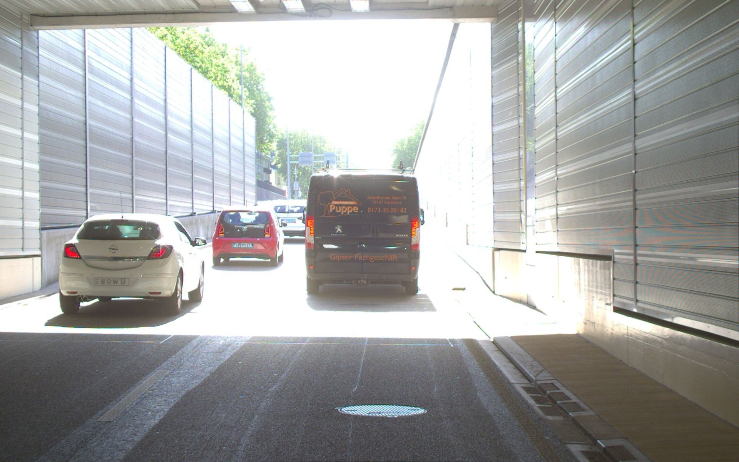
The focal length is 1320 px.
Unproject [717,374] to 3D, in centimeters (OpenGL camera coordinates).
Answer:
(256, -107, -963)

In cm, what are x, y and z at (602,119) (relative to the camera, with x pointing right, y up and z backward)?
(260, 116, -1450)

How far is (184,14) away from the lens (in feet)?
75.5

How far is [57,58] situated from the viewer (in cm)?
2526

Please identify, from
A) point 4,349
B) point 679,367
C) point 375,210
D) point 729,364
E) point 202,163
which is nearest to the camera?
point 729,364

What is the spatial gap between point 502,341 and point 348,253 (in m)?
6.93

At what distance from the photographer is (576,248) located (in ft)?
53.9

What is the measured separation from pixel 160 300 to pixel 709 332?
32.3 ft

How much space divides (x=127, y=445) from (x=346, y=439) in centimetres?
145

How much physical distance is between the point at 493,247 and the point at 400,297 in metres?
3.93

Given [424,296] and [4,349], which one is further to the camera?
[424,296]

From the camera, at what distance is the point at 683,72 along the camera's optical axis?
10.7 metres

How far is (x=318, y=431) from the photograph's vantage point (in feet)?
30.7

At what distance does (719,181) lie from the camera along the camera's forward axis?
9555 mm

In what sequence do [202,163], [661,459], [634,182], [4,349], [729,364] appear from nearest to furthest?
1. [661,459]
2. [729,364]
3. [634,182]
4. [4,349]
5. [202,163]

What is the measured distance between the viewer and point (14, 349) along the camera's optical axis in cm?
1418

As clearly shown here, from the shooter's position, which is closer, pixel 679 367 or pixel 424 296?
pixel 679 367

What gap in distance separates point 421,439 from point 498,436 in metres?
0.57

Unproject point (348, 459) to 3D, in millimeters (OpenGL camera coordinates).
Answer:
(-116, -1463, -8323)

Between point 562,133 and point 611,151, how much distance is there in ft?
12.1

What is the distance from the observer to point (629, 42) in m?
12.9

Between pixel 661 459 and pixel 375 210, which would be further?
pixel 375 210

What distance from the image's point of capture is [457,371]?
12804 mm
